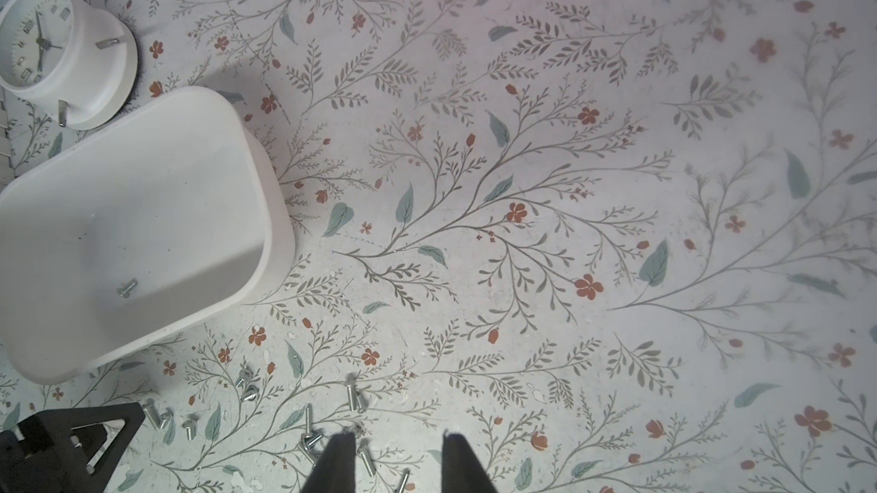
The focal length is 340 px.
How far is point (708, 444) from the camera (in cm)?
24.1
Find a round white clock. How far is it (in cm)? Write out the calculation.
Pixel: (57, 50)
Opposite edges: (30, 101), (93, 8)
Size in pixels = sqrt((93 - 30)**2 + (101 - 8)**2) = 112 px
Real size ~ 9.8 cm
Depth = focal length * real size / size in pixels = 340 * 9.8 / 112 = 29.8 cm
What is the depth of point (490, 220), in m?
0.277
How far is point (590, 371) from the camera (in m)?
0.256
